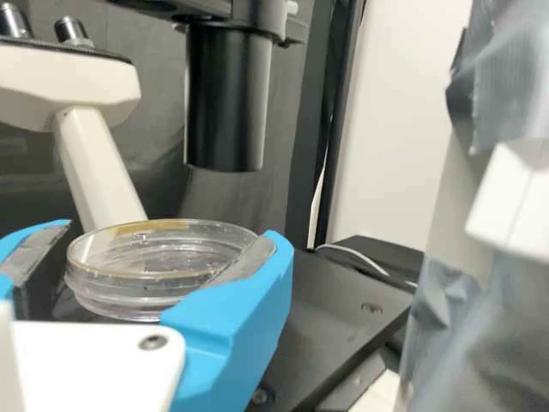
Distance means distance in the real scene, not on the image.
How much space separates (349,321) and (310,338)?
0.100 ft

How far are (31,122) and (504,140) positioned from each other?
0.317 m

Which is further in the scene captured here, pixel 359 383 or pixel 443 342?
pixel 359 383

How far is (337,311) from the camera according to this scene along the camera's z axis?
9.38 inches

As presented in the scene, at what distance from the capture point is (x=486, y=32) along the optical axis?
11.7cm

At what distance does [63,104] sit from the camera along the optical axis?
294 millimetres

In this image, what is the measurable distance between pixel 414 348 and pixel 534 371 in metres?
0.046

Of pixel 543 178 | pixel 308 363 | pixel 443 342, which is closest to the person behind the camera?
pixel 543 178

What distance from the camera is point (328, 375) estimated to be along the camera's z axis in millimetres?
183

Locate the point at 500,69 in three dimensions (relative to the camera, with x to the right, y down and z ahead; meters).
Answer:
(0.062, -0.037, 0.106)

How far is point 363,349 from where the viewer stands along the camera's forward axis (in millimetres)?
206

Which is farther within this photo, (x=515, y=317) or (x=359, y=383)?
(x=359, y=383)

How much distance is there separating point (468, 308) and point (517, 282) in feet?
0.063

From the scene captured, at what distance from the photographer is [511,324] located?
0.362 feet

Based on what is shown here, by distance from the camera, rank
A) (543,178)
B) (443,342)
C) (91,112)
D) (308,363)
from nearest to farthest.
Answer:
(543,178) → (443,342) → (308,363) → (91,112)

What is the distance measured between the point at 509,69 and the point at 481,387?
0.093m

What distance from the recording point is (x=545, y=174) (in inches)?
3.57

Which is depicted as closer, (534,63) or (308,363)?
(534,63)

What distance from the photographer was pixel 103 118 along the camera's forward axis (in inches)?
12.51

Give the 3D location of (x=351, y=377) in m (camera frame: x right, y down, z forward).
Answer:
(0.038, 0.086, 0.194)

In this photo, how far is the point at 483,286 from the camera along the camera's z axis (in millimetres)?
118

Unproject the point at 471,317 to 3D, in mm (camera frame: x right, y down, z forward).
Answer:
(61, 35, 120)

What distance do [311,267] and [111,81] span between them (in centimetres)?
22.5
